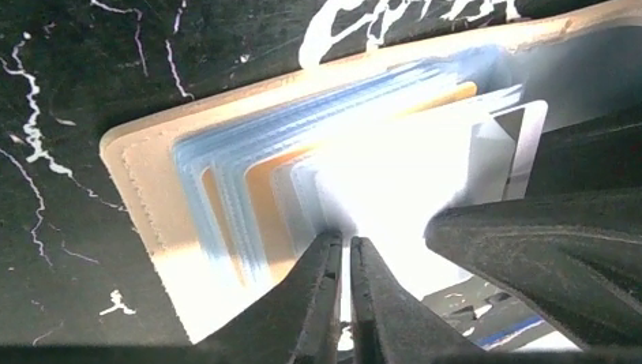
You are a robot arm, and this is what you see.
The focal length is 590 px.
Looking through the camera, point [252, 75] is about 11cm away.
Depth comparison of point [278, 89] and point [490, 286]: the farther is point [490, 286].
Of the two, point [41, 101] and point [390, 222], the farther is point [390, 222].
Depth-wise, of point [27, 37] and point [423, 255], the nearer is point [27, 37].
